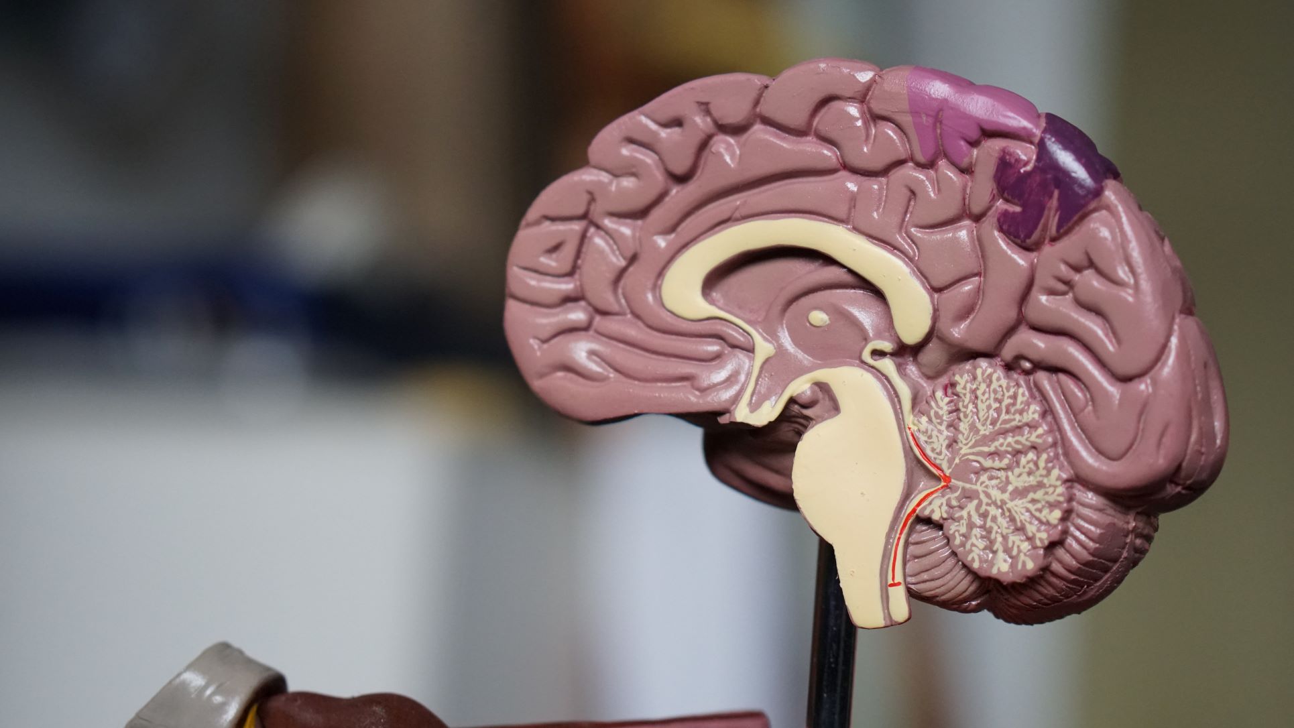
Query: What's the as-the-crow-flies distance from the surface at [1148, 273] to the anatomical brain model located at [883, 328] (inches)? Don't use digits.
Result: two inches
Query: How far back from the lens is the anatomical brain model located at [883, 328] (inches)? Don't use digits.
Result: eleven inches
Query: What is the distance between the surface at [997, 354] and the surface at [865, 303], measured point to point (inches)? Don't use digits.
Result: one inch
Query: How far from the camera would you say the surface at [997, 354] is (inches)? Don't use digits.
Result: eleven inches
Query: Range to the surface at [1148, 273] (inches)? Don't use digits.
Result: ten inches
